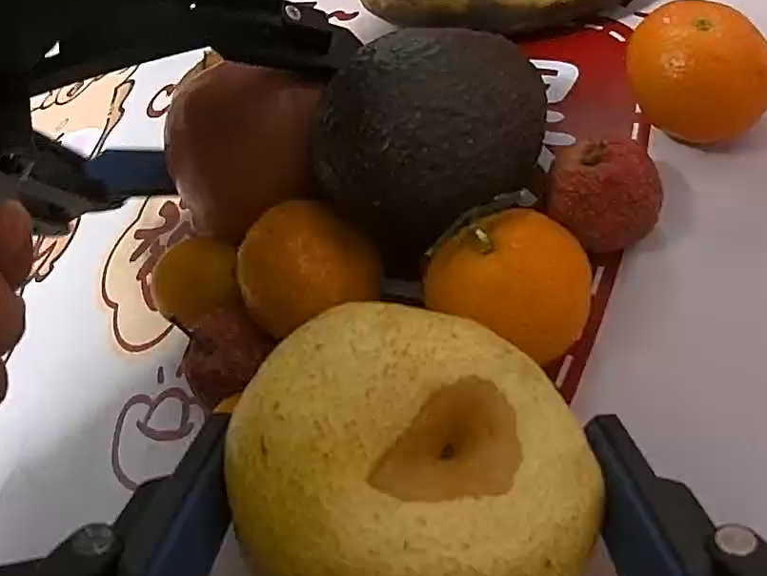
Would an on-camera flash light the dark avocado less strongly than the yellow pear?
yes
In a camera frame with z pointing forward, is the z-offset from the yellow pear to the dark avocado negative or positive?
positive
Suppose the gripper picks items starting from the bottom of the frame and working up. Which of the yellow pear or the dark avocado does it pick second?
the dark avocado
